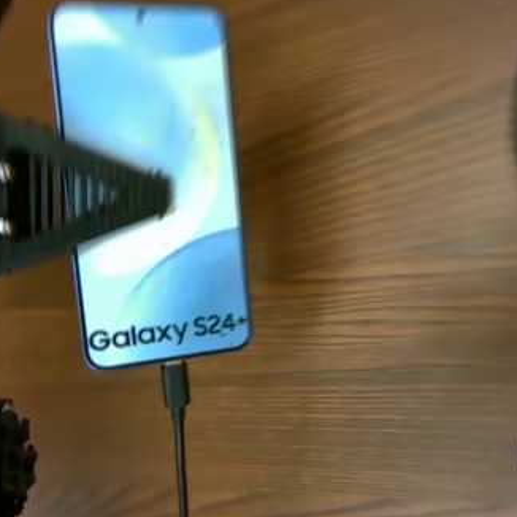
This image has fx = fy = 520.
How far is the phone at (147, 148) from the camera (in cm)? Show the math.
Actual size ≈ 16.4 cm
Opposite edges: (134, 5), (168, 359)
Apparent size = √((168 - 134)² + (359 - 5)²) = 356 px
Distance = focal length × actual size / apparent size = 520 × 16.4 / 356 = 24.0 cm
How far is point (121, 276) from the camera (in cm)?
23.0
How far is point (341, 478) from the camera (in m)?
0.371
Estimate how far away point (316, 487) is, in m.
0.378
